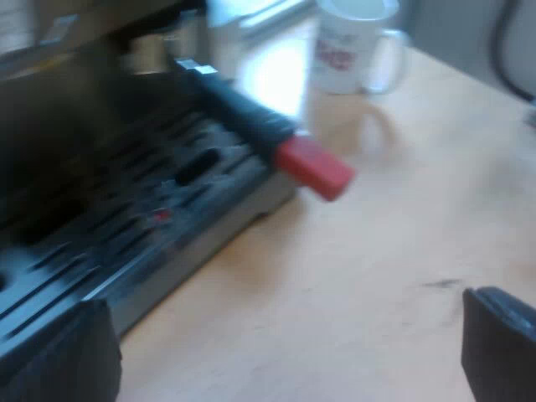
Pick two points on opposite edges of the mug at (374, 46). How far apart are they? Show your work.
Actual size ~ 10.0 cm
Edges: (315, 46), (407, 46)
Size in the image = 407 - 315 = 92 px
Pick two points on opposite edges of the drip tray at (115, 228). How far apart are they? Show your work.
Actual size ~ 13.3 cm
Edges: (61, 167), (165, 295)
Size in the image = sqrt((165 - 61)**2 + (295 - 167)**2) = 165 px
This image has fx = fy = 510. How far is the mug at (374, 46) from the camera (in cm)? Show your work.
Depth = focal length * actual size / size in the image = 510 * 10.0 / 92 = 55.4 cm
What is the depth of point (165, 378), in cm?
36.1
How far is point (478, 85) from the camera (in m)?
0.64
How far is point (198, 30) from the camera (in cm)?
44.9
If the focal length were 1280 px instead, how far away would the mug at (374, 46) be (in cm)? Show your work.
Depth = focal length * actual size / size in the image = 1280 * 10.0 / 92 = 139.1 cm
